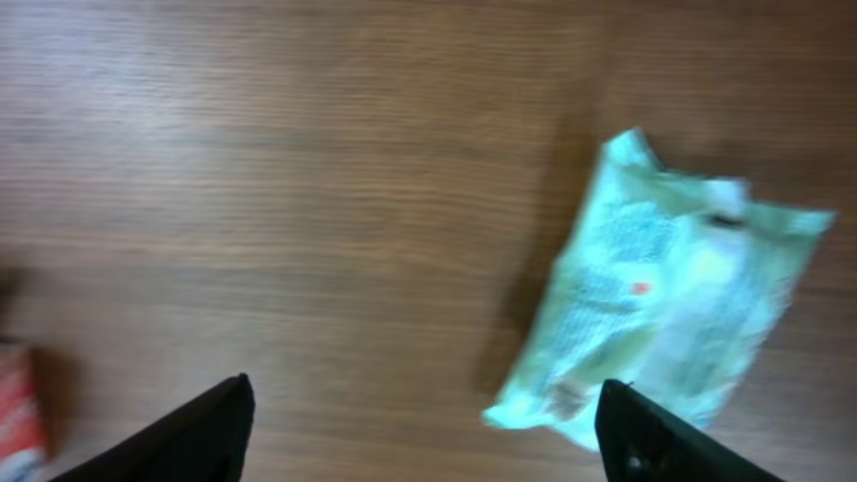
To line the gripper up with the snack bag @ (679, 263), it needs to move 9.1 centimetres to the right.
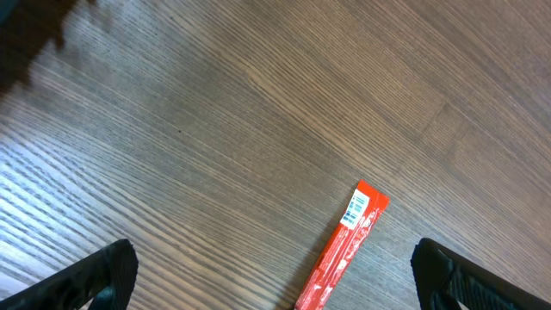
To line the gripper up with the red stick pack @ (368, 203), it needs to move 8.3 centimetres to the right.
